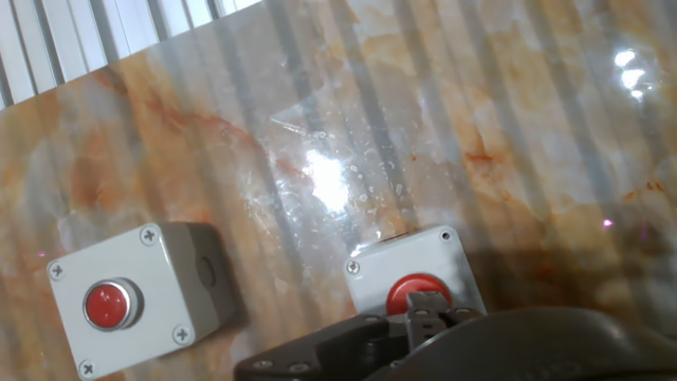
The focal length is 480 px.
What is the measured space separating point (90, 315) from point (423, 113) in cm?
25.3

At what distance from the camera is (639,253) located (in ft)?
1.108

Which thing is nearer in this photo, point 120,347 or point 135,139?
point 120,347

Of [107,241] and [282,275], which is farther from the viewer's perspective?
[282,275]

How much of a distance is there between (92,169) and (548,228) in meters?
0.346

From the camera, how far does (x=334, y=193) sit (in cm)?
35.8

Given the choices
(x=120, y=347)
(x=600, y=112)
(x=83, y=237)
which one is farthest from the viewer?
(x=83, y=237)

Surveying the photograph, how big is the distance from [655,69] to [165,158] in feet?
1.202

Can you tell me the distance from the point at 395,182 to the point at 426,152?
0.105ft

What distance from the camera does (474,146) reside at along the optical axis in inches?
13.83

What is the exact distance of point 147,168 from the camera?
37.0 centimetres

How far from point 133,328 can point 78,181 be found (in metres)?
0.156

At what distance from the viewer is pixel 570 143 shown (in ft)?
1.133

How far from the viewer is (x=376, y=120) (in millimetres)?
358

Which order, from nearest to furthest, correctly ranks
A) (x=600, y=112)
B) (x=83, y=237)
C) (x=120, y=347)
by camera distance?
(x=120, y=347) → (x=600, y=112) → (x=83, y=237)

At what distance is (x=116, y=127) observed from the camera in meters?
0.374

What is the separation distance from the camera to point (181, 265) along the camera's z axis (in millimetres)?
289

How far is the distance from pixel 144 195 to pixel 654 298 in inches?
14.91

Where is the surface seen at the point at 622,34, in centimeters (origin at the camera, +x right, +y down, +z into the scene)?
(20.0, -11.4, 34.6)

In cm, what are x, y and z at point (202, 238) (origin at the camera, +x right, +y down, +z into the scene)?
(-10.1, 3.2, 33.7)

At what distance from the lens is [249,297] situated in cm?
35.8

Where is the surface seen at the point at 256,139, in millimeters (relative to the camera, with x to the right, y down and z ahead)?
(-68, -41, 365)

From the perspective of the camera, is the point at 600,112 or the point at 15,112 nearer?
the point at 600,112
